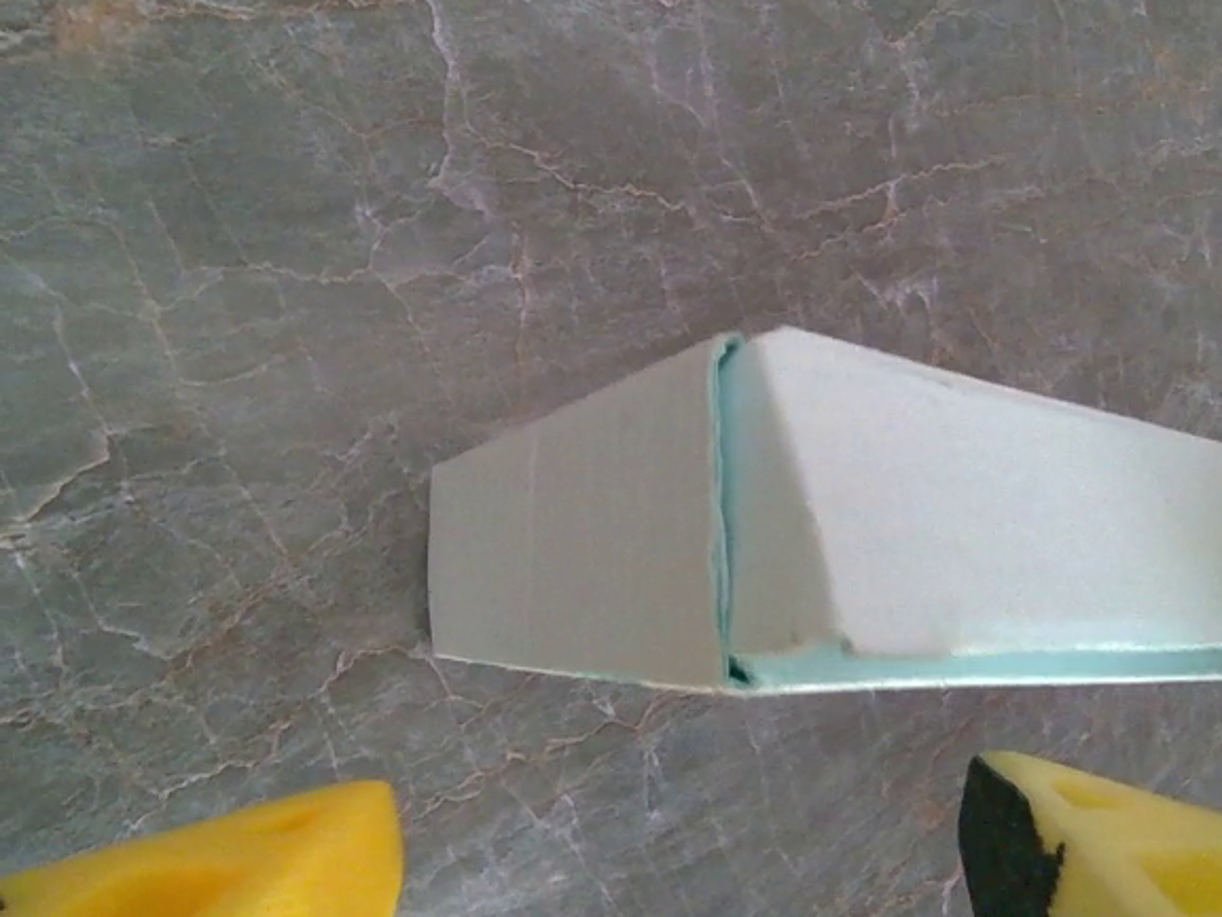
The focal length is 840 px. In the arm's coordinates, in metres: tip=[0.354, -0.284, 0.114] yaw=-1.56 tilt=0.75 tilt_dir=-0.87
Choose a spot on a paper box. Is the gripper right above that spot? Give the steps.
Paper box: at (778, 511)
Spot straight below the gripper: (409, 659)
Offset right in the image: about 0.007 m
Offset up in the image: about 0.033 m
Image right, in the arm's axes = (cos(yaw), sin(yaw)) = (cos(-1.56), sin(-1.56)) = (0.011, -1.000)
Image up, in the arm's axes = (-sin(yaw), cos(yaw)) = (1.000, 0.011)
Move = offset right * image right + offset up * image up = 0.007 * (0.011, -1.000) + 0.033 * (1.000, 0.011) = (0.033, -0.007) m
New position = tip + move = (0.354, -0.284) + (0.033, -0.007) = (0.387, -0.291) m
Length of the move = sqrt(0.033^2 + (-0.007)^2) = 0.034 m
Lined up (within 0.02 m)? 0.034 >= 0.02, so no
